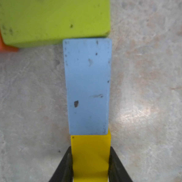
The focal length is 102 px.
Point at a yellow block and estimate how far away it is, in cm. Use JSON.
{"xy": [90, 165], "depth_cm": 8.1}
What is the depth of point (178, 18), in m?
0.069
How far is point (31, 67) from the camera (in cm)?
7.6
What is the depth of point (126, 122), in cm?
9.0
